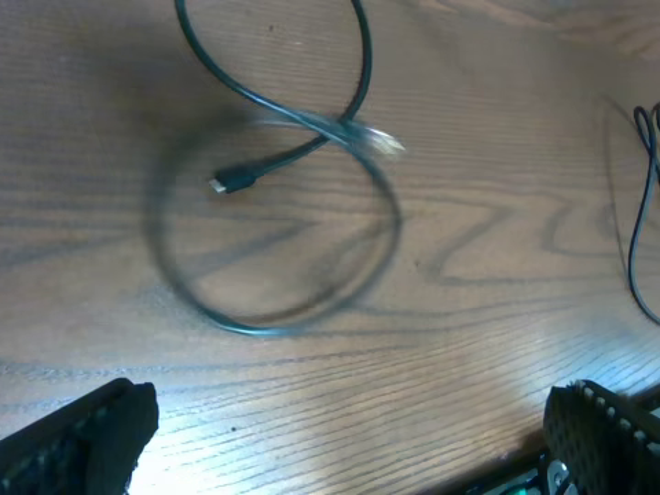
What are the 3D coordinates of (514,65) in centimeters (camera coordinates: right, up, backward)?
(17.6, 17.4, -41.4)

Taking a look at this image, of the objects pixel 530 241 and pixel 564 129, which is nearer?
pixel 530 241

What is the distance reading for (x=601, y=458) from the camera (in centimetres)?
8.1

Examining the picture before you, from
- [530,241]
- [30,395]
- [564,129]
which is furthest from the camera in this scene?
[564,129]

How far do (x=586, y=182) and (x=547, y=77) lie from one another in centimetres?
11.3

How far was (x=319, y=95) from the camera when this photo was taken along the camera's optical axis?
31.6cm

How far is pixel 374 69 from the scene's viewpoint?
34.1 centimetres

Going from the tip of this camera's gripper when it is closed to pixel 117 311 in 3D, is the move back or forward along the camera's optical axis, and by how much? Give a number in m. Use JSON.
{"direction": "forward", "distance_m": 0.150}

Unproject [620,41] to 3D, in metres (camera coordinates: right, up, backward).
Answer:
(0.345, 0.244, -0.506)

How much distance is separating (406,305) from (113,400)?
0.26m

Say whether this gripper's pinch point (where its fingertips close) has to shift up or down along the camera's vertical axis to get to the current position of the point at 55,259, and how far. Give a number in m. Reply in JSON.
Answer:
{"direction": "up", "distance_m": 0.028}

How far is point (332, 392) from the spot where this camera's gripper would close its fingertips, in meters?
0.21

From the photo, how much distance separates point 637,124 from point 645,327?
0.24m

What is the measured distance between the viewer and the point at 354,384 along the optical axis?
300 mm

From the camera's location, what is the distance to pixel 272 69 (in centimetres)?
30.3

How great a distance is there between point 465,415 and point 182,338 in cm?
21.9

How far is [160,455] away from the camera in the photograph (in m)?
0.24

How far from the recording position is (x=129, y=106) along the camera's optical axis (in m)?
0.26

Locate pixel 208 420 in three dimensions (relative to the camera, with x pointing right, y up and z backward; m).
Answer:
(-0.069, -0.099, -0.258)

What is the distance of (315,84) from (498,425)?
11.76 inches

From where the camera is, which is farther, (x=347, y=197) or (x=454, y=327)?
(x=454, y=327)

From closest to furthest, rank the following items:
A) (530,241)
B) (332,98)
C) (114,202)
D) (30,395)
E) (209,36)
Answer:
1. (30,395)
2. (114,202)
3. (209,36)
4. (332,98)
5. (530,241)

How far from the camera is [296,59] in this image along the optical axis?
31.1cm

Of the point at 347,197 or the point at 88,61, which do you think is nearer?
the point at 88,61

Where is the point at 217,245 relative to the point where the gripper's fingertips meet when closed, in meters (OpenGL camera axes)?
(-0.071, 0.035, -0.177)

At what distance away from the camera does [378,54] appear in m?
0.34

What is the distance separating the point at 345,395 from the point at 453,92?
10.24 inches
